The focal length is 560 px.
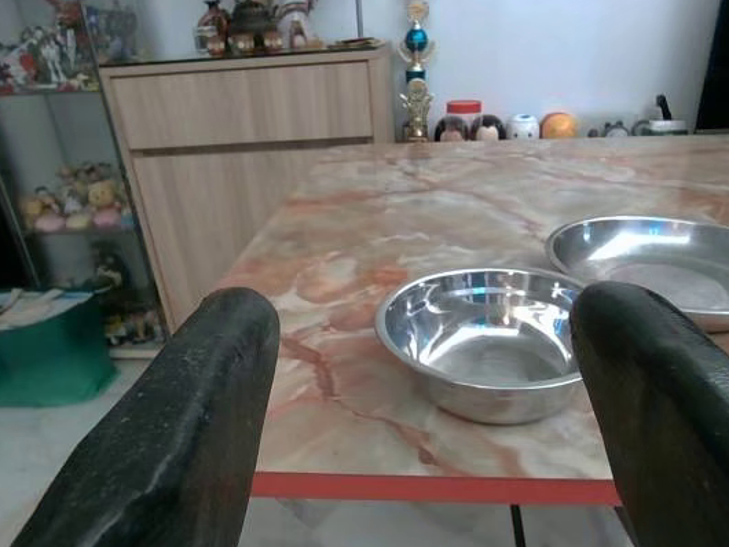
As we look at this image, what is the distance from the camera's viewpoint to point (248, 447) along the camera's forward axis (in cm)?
8.3

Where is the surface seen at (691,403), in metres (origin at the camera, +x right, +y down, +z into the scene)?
(0.040, 0.016, 0.065)

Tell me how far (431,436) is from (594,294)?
0.223 metres

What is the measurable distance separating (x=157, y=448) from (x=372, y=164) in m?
0.888

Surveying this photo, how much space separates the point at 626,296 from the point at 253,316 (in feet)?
0.205

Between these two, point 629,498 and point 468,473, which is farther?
point 468,473

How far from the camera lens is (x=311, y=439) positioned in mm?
309

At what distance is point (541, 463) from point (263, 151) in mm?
1054

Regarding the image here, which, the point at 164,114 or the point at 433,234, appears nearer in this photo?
the point at 433,234

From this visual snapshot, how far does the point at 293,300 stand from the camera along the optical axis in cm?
47.4

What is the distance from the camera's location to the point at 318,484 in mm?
283

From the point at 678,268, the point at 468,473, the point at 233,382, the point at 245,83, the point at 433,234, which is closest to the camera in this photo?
the point at 233,382

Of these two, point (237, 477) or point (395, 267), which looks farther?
point (395, 267)

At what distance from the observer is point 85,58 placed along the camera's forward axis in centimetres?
152.2

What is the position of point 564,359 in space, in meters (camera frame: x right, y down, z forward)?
(0.124, 0.053, 0.338)

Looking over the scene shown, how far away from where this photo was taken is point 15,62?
1531 millimetres

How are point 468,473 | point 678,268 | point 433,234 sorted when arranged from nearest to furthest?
point 468,473
point 678,268
point 433,234

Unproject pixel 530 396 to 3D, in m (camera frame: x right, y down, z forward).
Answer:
(0.083, 0.061, 0.272)

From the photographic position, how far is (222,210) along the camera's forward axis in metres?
1.292

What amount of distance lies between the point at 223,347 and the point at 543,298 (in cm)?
31.2

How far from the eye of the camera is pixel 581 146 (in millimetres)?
954

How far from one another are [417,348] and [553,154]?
67.4 cm

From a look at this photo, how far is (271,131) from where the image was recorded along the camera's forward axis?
119.5 cm
